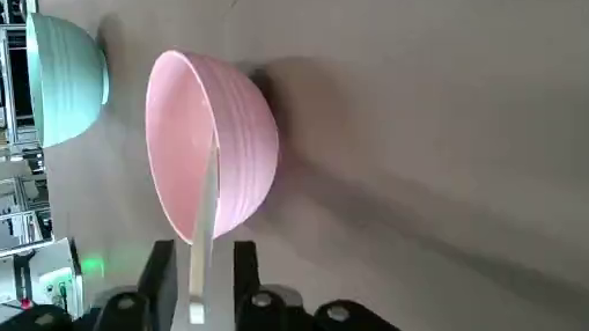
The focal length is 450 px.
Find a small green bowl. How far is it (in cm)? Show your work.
Pixel: (68, 72)
Edge pixels: (61, 19), (75, 136)
Span in pixels = √((75 - 61)² + (136 - 19)²) = 118 px
Real span ≈ 16.6 cm
Distance from the camera = focal length · real span / span in pixels = 450 · 16.6 / 118 = 63.3 cm
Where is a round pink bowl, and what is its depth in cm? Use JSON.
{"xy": [178, 126], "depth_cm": 32.6}
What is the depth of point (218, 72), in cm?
25.0
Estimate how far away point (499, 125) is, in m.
0.155
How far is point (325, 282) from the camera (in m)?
0.251
